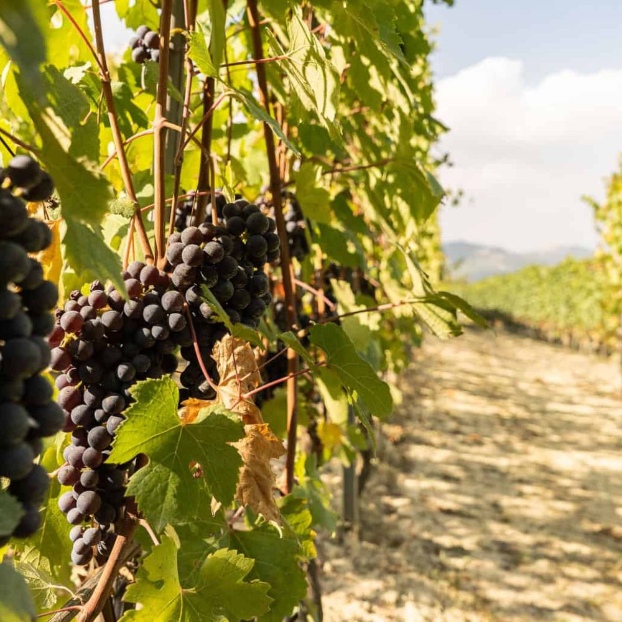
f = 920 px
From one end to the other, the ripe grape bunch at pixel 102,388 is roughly 192 millimeters.
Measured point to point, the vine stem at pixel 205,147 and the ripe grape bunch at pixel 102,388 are 221 millimeters apart.
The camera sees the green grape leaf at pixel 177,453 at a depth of 553 millimeters.
